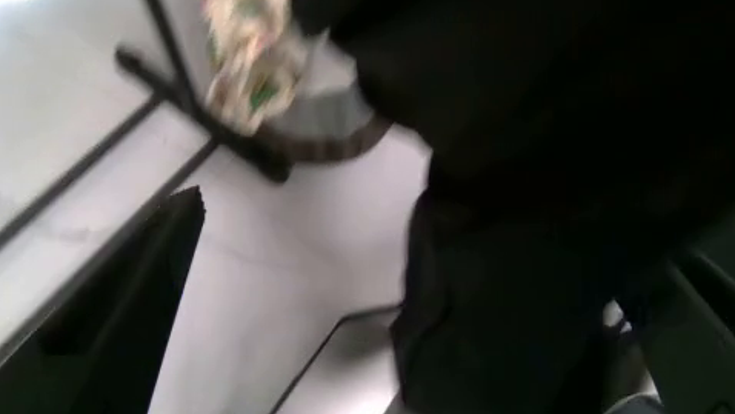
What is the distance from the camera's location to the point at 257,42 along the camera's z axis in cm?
41.8

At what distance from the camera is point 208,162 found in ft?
2.861

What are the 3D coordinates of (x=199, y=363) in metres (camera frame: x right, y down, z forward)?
(-0.252, 0.237, 0.741)

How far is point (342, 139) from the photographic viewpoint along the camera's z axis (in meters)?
0.792

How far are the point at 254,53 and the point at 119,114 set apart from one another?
23.15 inches

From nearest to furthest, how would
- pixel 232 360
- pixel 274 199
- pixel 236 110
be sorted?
pixel 236 110, pixel 232 360, pixel 274 199

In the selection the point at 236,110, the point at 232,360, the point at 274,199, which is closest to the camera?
the point at 236,110

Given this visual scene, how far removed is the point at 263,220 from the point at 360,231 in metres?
0.165

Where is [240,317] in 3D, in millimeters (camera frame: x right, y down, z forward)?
(-197, 174, 776)

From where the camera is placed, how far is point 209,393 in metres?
0.725

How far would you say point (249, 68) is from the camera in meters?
0.444

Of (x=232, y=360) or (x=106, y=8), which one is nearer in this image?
(x=232, y=360)

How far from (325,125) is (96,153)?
0.438 m

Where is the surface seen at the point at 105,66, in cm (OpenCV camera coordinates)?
(-49.2, -26.3, 93.0)

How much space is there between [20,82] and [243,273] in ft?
1.826

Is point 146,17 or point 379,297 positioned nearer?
point 379,297

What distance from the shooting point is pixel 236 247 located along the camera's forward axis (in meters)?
0.821

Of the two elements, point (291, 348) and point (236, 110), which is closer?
point (236, 110)

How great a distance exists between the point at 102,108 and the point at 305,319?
0.536 metres

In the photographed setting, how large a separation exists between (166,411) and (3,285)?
327 millimetres

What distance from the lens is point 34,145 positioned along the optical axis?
2.803 ft

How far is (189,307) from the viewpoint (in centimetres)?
77.1

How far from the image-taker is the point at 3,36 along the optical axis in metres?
0.927
